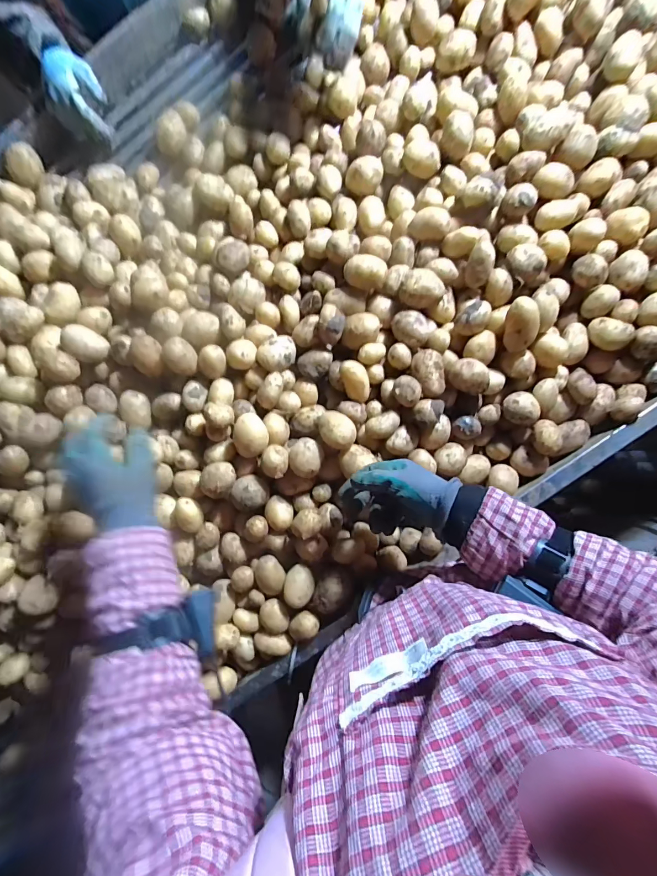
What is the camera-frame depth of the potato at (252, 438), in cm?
56.0
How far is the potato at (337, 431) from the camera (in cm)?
54.8
